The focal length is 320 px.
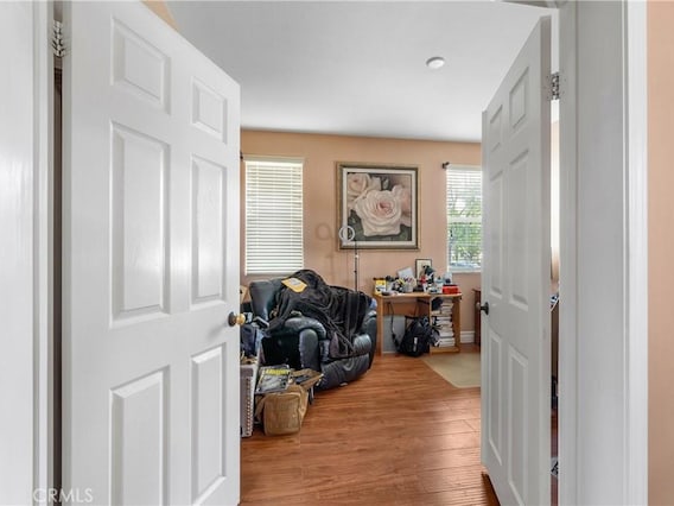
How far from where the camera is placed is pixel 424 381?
2.93 metres

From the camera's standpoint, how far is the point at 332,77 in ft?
8.50

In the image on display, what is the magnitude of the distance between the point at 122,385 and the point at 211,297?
43 centimetres

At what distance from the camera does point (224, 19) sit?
194cm

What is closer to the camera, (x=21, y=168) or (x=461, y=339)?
(x=21, y=168)

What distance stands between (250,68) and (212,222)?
171 centimetres

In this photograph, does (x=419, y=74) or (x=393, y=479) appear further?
(x=419, y=74)

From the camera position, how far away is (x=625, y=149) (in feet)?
2.59

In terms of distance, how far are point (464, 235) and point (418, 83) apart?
222cm

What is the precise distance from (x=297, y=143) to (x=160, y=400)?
336 cm

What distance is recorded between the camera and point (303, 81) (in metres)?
2.65

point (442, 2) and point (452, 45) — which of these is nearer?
point (442, 2)

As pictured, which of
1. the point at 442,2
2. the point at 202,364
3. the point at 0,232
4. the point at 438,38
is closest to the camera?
the point at 0,232

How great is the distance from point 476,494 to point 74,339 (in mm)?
1810

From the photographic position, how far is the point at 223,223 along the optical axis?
1.40m

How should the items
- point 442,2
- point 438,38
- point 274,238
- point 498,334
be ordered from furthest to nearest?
point 274,238, point 438,38, point 442,2, point 498,334

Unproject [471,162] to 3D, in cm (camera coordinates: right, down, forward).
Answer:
(178, -120, 426)

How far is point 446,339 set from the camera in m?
3.89

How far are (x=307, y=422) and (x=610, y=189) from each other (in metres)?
2.14

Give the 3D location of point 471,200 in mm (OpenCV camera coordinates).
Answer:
(1783, -698, 4278)

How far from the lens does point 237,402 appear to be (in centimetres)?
147

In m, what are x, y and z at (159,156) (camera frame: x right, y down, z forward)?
(-0.59, -0.32, 1.08)

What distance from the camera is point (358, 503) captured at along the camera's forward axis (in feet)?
4.97
